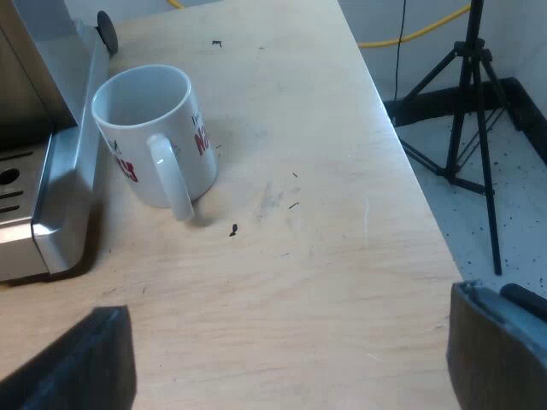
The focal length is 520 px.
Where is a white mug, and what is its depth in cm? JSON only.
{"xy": [145, 110], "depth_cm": 46.3}
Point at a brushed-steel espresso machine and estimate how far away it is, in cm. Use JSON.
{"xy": [54, 57], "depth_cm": 45.5}
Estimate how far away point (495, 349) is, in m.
0.089
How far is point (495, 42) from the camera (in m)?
1.494
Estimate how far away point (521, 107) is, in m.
1.590
